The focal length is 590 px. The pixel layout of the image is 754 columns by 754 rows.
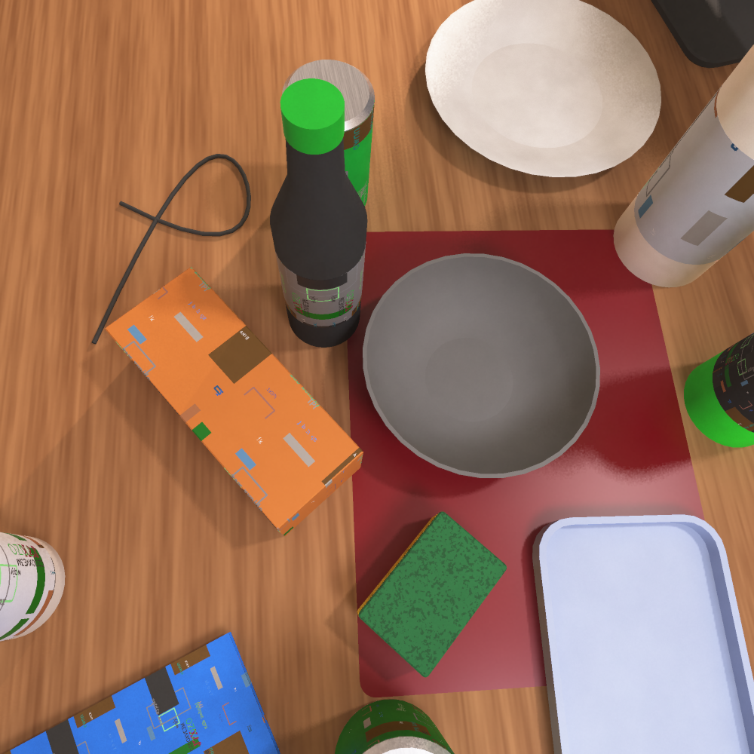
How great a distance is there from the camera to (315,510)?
0.441 m

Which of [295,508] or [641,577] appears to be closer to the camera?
[295,508]

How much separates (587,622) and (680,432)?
171mm

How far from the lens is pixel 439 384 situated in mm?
475

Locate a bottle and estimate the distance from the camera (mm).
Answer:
(318, 219), 329 mm

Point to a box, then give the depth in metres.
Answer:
(237, 399), 0.402 metres

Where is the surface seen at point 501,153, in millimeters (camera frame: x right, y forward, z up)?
(114, 539, 205)

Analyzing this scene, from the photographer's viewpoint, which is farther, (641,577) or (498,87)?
(498,87)

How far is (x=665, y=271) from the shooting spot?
0.501m

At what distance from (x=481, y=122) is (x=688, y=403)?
1.039ft

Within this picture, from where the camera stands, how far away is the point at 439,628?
38.3 cm

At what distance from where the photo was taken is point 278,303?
0.494 metres

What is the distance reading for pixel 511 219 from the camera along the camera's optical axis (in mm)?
536

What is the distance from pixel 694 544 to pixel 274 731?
0.332 metres

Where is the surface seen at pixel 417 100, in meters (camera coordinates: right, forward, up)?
(0.039, 0.574, 0.269)

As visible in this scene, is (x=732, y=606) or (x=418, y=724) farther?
(x=732, y=606)

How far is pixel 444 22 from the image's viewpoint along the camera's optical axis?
1.894 feet

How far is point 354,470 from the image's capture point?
0.434m

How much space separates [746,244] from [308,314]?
41.5 centimetres
